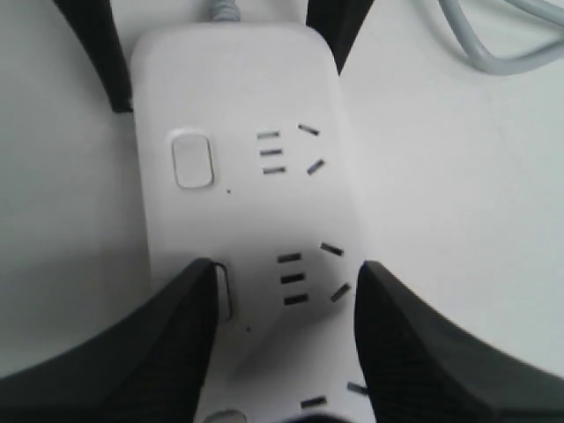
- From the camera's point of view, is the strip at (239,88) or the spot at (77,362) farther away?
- the strip at (239,88)
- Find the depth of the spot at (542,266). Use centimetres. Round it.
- 18cm
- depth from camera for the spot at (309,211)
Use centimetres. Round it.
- 14cm
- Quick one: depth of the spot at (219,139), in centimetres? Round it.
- 14cm
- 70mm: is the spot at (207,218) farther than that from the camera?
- yes
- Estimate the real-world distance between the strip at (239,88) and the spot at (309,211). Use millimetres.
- 46mm
